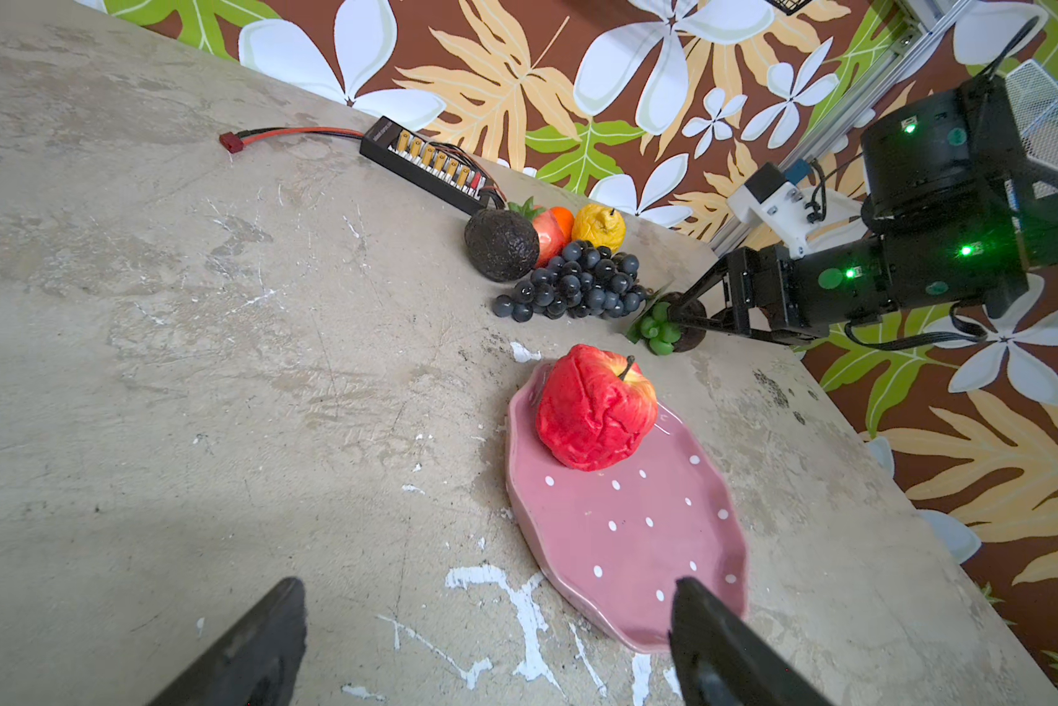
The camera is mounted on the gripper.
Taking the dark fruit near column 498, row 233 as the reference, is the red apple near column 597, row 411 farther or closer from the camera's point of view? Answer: closer
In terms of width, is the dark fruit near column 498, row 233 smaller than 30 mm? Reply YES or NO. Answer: NO
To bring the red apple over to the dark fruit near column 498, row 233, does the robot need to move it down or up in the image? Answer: up
